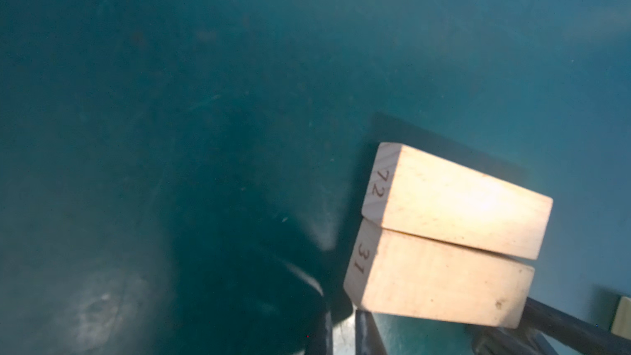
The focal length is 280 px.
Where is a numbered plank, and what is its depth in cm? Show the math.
Position in the image: (430, 198)
Edge pixels: (447, 241), (467, 168)
Span in the image = √((467 − 447)² + (241 − 168)²) = 76 px
Physical span ≈ 2.4 cm
Distance = focal length × physical span / span in the image = 280 × 2.4 / 76 = 8.8 cm
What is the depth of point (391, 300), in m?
0.087
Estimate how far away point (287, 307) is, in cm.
9.1
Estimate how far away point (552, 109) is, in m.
0.126
